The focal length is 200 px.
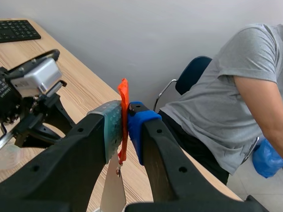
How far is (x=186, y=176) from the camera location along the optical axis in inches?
2.48

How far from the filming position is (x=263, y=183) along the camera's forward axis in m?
1.633

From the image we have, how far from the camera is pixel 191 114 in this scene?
0.796 metres

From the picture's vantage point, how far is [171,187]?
6.0cm

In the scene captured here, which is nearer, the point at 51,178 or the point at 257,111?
the point at 51,178

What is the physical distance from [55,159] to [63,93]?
0.543 metres

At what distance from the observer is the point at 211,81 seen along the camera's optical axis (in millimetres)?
746

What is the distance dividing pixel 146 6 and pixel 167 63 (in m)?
0.300

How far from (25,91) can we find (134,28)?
2.335ft

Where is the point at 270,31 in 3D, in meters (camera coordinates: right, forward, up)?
(0.409, 0.599, 0.236)

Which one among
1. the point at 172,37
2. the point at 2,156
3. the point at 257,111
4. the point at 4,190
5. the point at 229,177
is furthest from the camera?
the point at 229,177

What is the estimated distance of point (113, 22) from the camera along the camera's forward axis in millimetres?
836

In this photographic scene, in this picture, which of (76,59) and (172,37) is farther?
(172,37)

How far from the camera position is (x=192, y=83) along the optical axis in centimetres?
95.1

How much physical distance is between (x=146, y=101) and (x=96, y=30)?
50.2 centimetres

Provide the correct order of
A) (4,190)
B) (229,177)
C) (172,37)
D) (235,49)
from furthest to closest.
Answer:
(229,177) → (172,37) → (235,49) → (4,190)

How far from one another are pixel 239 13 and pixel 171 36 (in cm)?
31.9

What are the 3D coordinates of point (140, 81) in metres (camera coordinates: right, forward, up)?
(-0.008, 1.066, 0.136)

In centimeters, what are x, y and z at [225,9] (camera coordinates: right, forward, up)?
(36.7, 83.6, 42.6)

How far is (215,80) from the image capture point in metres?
0.731

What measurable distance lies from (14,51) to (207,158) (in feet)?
2.594

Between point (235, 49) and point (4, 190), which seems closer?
point (4, 190)

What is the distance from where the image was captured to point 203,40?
928 millimetres
